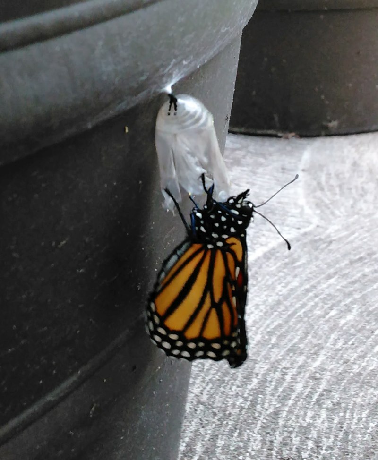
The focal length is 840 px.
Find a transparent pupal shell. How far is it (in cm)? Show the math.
Pixel: (189, 150)
Endpoints: (176, 96), (198, 193)
Span in the image = √((198 - 176)² + (193 - 96)²) = 99 px
Physical span ≈ 2.3 cm
Depth = focal length · physical span / span in the image = 840 · 2.3 / 99 = 19.5 cm
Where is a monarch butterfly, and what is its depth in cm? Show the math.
Pixel: (205, 284)
Endpoints: (188, 359), (229, 197)
Span in the image = √((229 - 188)² + (359 - 197)²) = 167 px
Physical span ≈ 4.2 cm
Depth = focal length · physical span / span in the image = 840 · 4.2 / 167 = 21.1 cm
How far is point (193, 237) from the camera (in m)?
0.210
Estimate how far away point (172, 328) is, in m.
0.208
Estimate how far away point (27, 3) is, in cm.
14.3
